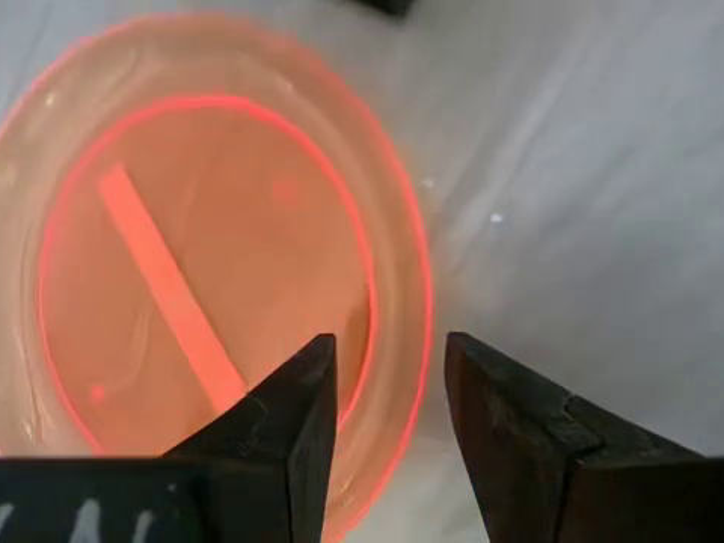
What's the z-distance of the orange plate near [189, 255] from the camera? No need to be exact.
approximately 153 millimeters
